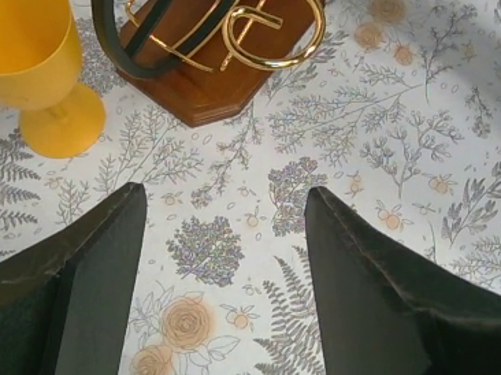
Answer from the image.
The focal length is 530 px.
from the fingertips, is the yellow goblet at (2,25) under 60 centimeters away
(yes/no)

yes

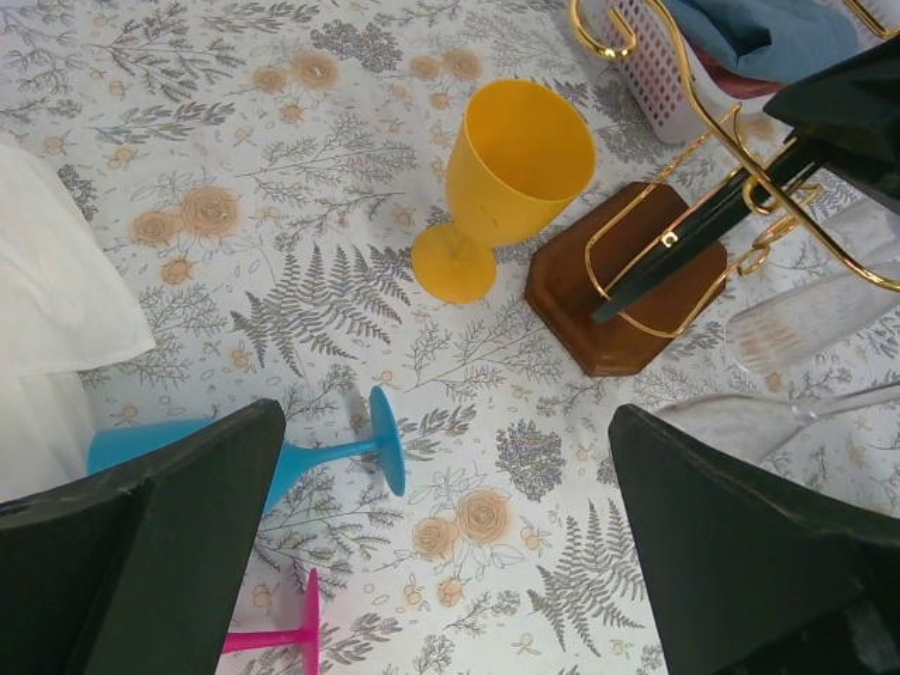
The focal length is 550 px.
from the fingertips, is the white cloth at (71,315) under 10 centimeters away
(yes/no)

no

